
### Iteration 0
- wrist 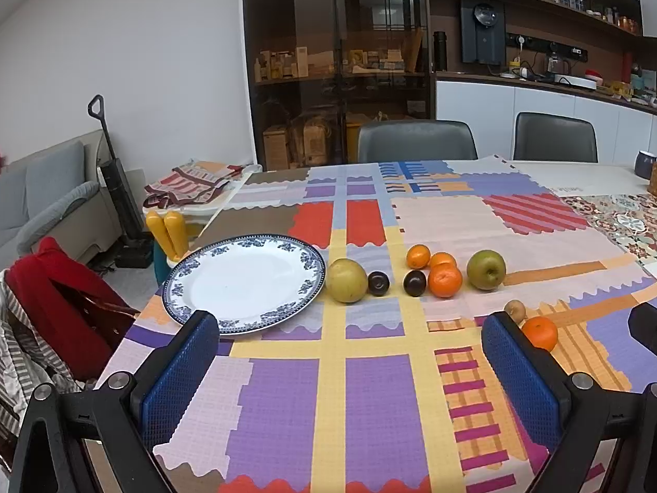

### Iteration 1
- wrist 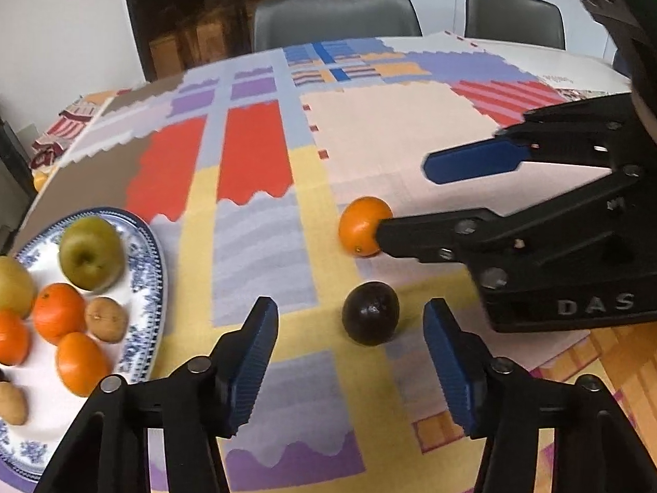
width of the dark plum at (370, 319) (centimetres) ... 2.7
